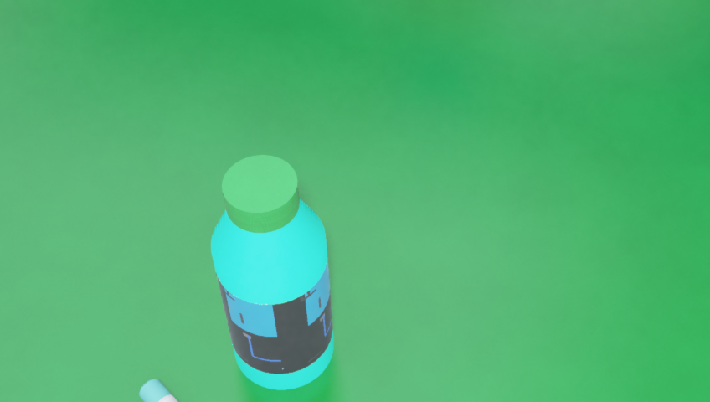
The camera is separated from the bottle located at (273, 275) by 41 cm.
The distance between the camera and pixel (270, 249) comes out to 41 cm.
The image puts pixel (630, 399) at a depth of 47 cm.
Seen from the camera, pixel (232, 338) lies at a depth of 47 cm.
Between pixel (310, 243) and pixel (290, 149), the more distant from the lens is pixel (290, 149).
